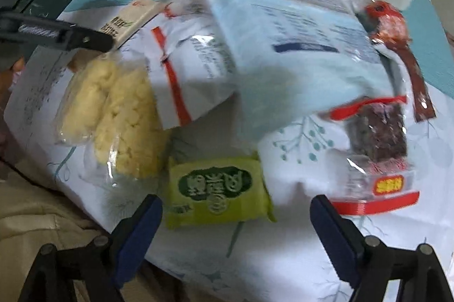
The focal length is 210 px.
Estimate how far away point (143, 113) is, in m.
0.14
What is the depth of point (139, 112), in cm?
13.5
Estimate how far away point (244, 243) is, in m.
0.13
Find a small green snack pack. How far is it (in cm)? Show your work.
Position in the image: (224, 190)
Endpoints: (169, 196), (264, 186)
Size in the image = sqrt((264 - 169)^2 + (196 - 186)^2) = 96 px
Physical size ≈ 6.1 cm
Distance = focal length * physical size / size in the image = 210 * 6.1 / 96 = 13.3 cm
